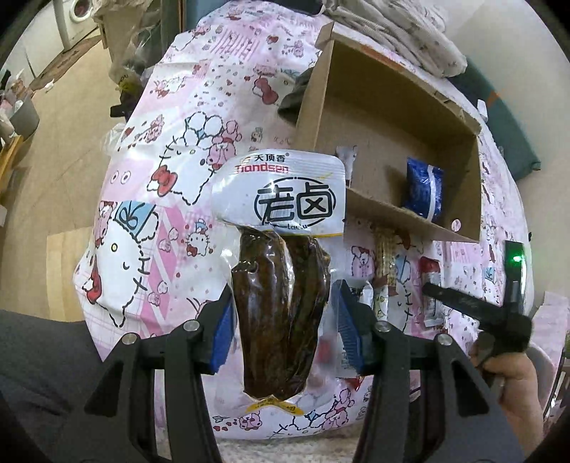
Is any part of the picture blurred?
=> Yes, the hand on the right and the dark device on its wrist look blurry.
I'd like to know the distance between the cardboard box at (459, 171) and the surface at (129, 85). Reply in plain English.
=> I'd say 84.0 centimetres.
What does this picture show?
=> A black two-fingered gripper reaches toward a white and brown packet on a table with a pink and white cartoon tablecloth, near an open cardboard box.
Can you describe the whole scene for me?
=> A table is covered with a pink and white cloth printed with cartoon cats, and an open cardboard box with a blue packet inside stands on it. Several wrapped packets lie in front of the box, and a black gripper is at a white and brown one. A person's hand is at the right, and a tan floor shows at the left.
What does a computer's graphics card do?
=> It produces the images that are shown on the screen.
